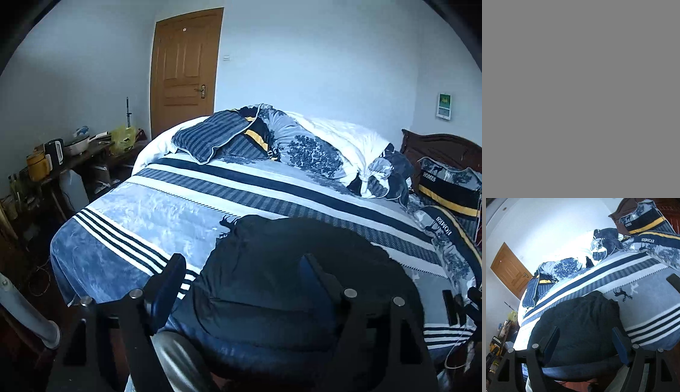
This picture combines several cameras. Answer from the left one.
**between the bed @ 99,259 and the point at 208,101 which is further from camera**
the point at 208,101

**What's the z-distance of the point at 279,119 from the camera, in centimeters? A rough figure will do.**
about 103cm

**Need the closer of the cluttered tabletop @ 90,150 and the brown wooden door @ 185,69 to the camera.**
the cluttered tabletop

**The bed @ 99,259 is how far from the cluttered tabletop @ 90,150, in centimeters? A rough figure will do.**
about 133cm

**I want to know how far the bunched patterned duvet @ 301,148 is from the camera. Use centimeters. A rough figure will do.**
about 96cm

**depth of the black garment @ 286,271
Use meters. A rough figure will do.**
about 0.34m

